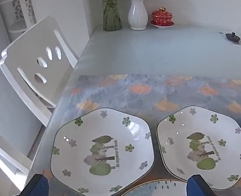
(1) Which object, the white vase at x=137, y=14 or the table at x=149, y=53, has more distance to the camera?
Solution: The white vase.
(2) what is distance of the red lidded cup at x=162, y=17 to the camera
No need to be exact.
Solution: 83cm.
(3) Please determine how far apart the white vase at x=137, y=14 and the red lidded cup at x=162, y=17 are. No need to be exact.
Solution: 12cm.
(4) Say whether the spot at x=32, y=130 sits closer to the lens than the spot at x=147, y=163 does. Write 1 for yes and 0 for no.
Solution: 0
